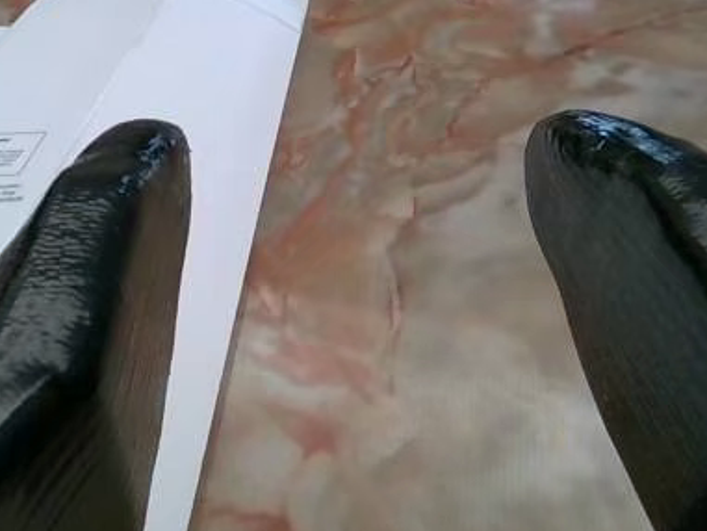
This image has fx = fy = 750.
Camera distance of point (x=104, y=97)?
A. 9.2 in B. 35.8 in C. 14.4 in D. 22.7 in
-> A
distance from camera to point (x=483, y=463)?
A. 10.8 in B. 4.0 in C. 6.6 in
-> C
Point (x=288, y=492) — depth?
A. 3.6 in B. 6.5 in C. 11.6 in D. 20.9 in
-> B
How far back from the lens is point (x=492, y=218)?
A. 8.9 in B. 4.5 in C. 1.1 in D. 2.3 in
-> A
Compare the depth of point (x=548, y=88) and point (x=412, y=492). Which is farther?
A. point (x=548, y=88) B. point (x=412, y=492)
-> A
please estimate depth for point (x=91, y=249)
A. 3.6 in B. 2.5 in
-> B
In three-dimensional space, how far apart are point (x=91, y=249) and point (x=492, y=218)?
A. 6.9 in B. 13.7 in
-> A
